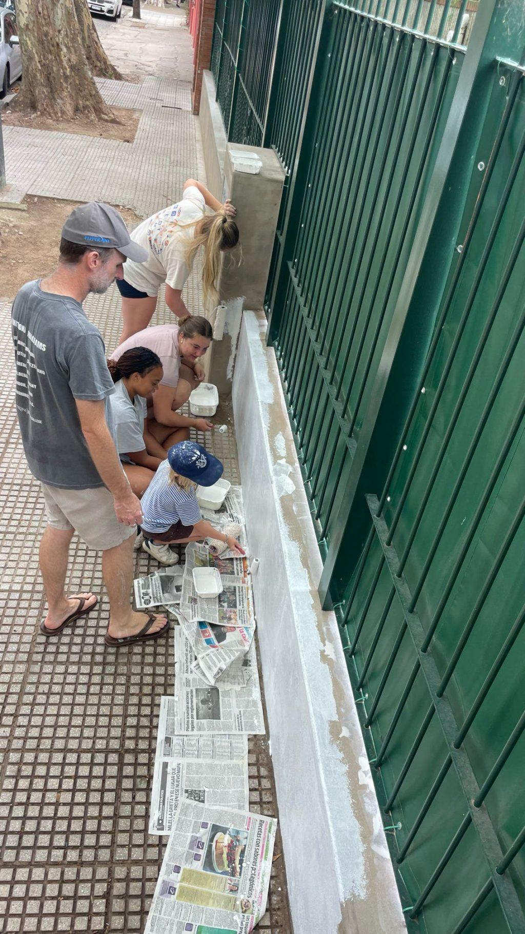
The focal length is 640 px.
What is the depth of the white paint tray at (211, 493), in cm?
377.0
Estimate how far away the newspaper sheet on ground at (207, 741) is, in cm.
258.6
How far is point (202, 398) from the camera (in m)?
4.551
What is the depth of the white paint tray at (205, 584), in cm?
323.6
